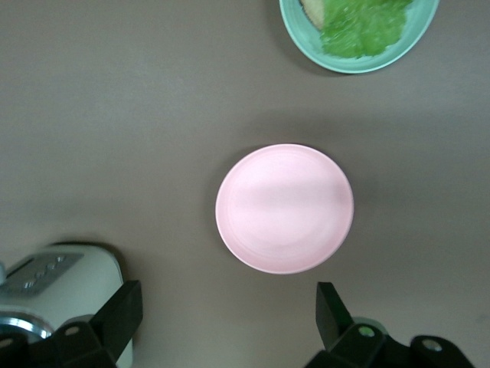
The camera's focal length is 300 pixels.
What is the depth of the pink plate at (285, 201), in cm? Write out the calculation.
Real size: about 20.2 cm
Edges: (216, 208), (353, 208)
Size in the image = 353 - 216 = 137 px
Distance from the camera = focal length * real size / size in the image = 300 * 20.2 / 137 = 44.2 cm
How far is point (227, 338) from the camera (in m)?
0.51
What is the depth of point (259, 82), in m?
0.41
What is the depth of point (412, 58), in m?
0.41
